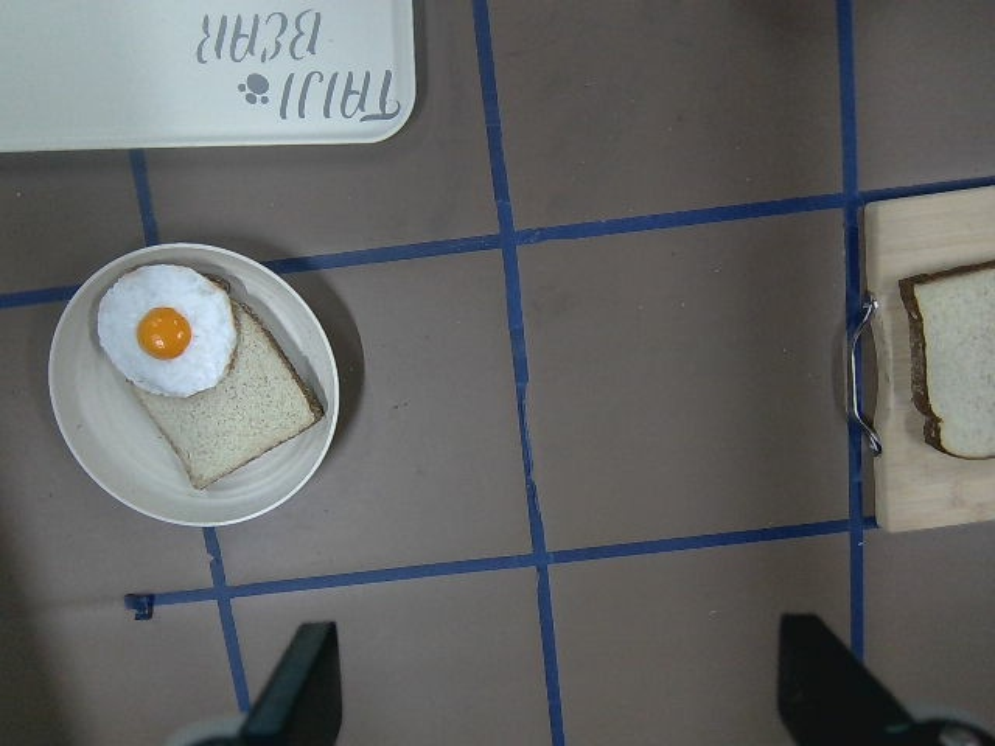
> Guess how far the bread seen at (x=949, y=303) is from the lens.
Somewhere near 0.480 m.
> How far apart sideways are the gripper tips and the bread seen at (x=949, y=303), and in what direction?
About 0.286 m to the right.
> Which way, up or down in its own camera frame, should the end effector shift to point directly at the bread seen at (x=949, y=303)?
Move up in the image.
